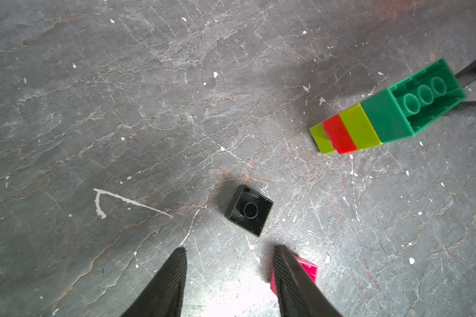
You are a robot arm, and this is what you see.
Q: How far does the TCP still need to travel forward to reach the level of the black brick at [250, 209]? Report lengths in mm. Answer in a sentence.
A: Counting only the direction the gripper points, the black brick at [250, 209] is ahead of the jaw tips by 62 mm.
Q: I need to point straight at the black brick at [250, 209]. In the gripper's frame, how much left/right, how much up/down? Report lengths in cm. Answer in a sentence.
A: In the gripper's own frame, pointing the fingers straight at the black brick at [250, 209] calls for a shift of 1.7 cm right and 2.5 cm down.
